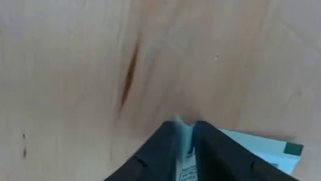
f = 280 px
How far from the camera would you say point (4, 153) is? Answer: About 10.2 centimeters
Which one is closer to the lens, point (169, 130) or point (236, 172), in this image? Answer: Point (236, 172)
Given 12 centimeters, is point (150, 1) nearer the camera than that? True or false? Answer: True
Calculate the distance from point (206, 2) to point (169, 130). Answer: About 4.3 centimeters
